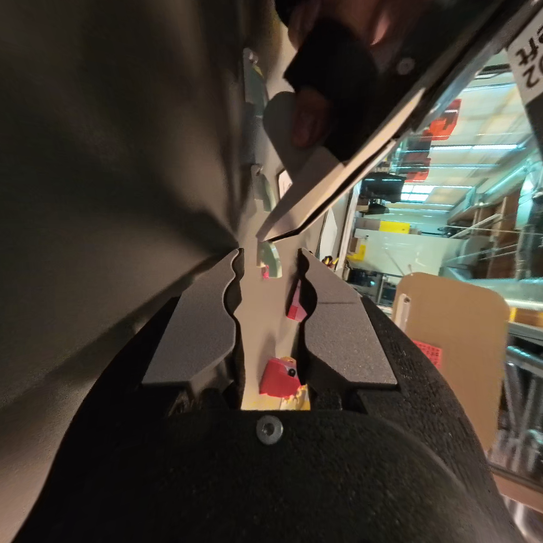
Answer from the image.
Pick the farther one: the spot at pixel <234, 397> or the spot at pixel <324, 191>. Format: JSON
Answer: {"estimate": "spot at pixel <234, 397>"}
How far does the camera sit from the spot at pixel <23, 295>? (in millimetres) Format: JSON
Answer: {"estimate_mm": 62}
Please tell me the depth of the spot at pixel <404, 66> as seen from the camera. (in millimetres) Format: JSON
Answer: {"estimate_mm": 83}
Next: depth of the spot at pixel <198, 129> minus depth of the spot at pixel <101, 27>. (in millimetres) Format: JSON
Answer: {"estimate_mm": 39}
